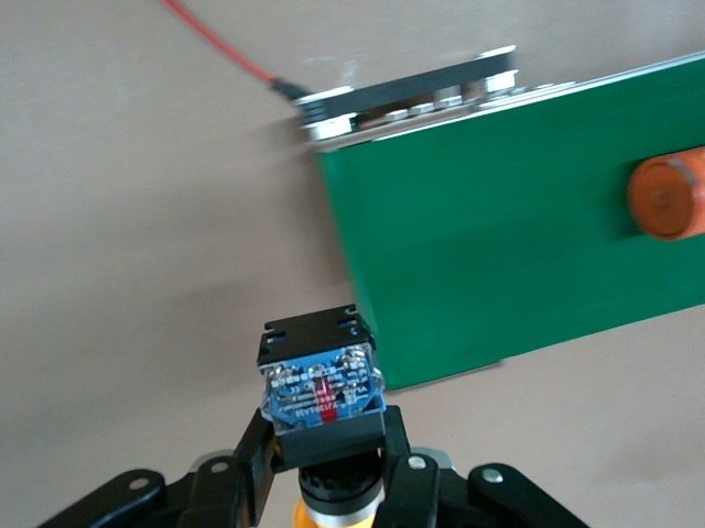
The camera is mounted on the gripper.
Query: Does the camera see the spot at pixel (661, 86) at a greater distance than the yellow-capped button at pixel (320, 391)?
[a] Yes
[b] No
Result: a
Query: If I drew a straight line from the yellow-capped button at pixel (320, 391) to the spot at pixel (629, 157), how long would it be?
[a] 358 millimetres
[b] 127 millimetres
[c] 76 millimetres
[d] 213 millimetres
Result: d
Query: Depth to the spot at pixel (561, 446), please.
[a] 397 millimetres
[b] 1565 millimetres
[c] 788 millimetres
Result: a
Query: Find the depth of the spot at pixel (275, 270).
[a] 192 millimetres
[b] 301 millimetres
Result: b
